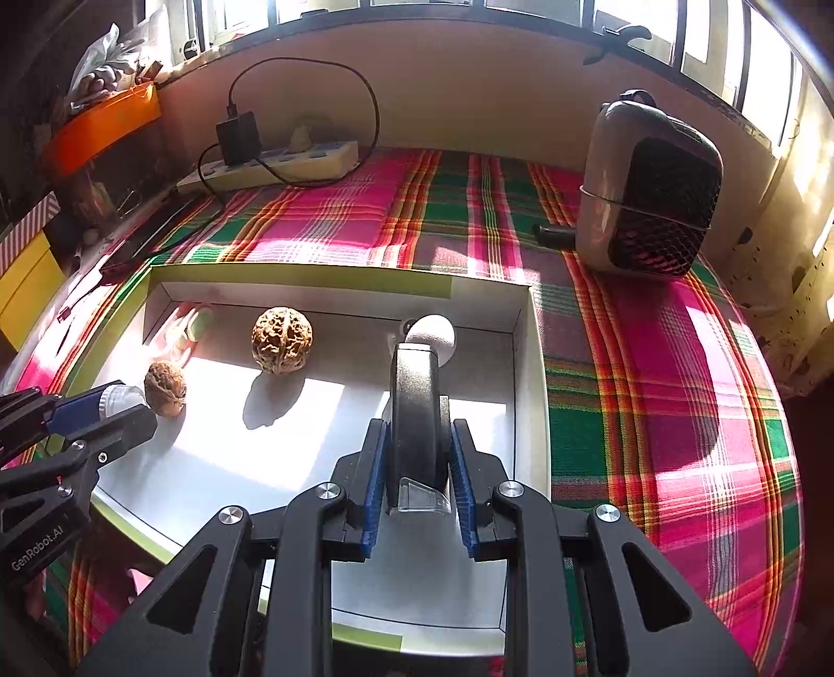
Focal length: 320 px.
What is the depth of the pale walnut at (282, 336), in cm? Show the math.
Real size: about 3.1 cm
Endpoints: (282, 306), (282, 373)
Size in the image = 373 - 306 = 67 px
Depth = focal length * real size / size in the image = 320 * 3.1 / 67 = 14.8 cm
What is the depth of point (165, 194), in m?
0.372
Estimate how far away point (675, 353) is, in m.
0.164
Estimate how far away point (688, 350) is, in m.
0.166
